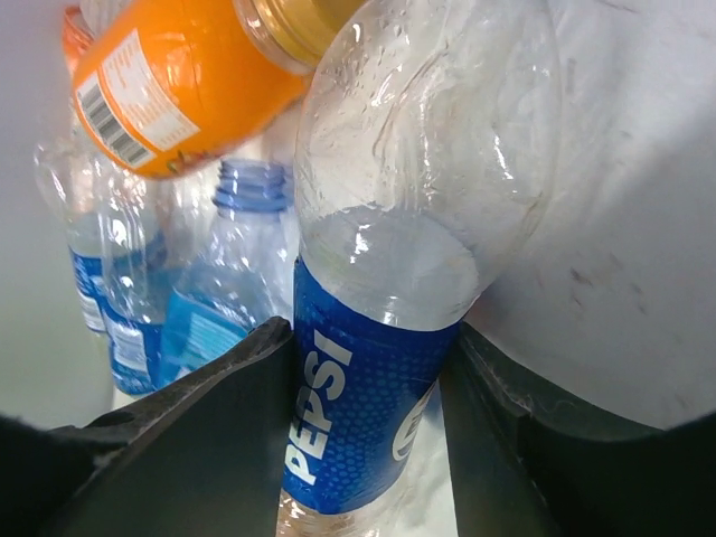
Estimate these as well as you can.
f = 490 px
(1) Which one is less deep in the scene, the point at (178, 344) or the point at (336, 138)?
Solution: The point at (336, 138).
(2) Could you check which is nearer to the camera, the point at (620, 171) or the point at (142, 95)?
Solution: The point at (620, 171).
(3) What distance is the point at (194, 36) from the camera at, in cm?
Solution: 14.7 cm.
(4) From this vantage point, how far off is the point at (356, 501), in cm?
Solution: 13.8 cm.
